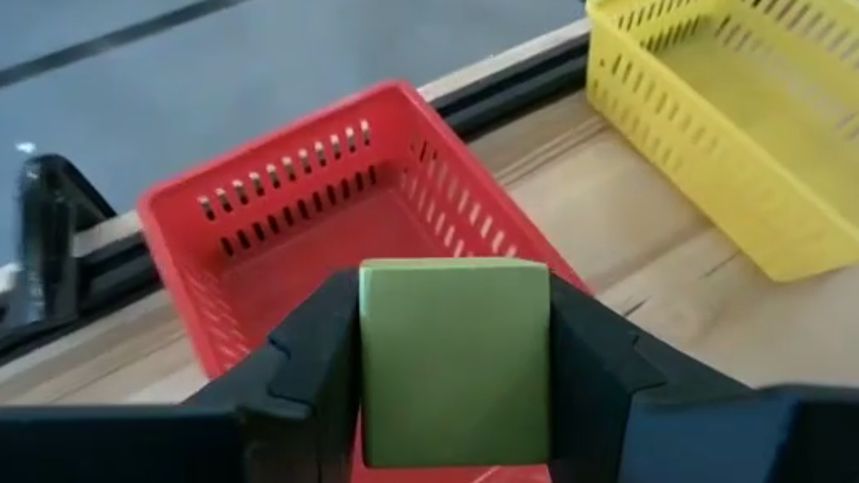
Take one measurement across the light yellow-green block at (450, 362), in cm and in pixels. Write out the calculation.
Physical size ≈ 2.9 cm
Edges: (361, 362), (548, 362)
Size in pixels = 548 - 361 = 187 px
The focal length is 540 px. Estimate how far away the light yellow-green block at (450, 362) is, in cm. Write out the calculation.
Depth = focal length · physical size / size in pixels = 540 · 2.9 / 187 = 8.4 cm
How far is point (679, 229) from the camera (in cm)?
24.5
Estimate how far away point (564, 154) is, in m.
0.268
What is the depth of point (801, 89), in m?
0.275
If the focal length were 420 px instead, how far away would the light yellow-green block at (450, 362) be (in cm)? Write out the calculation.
Depth = focal length · physical size / size in pixels = 420 · 2.9 / 187 = 6.5 cm
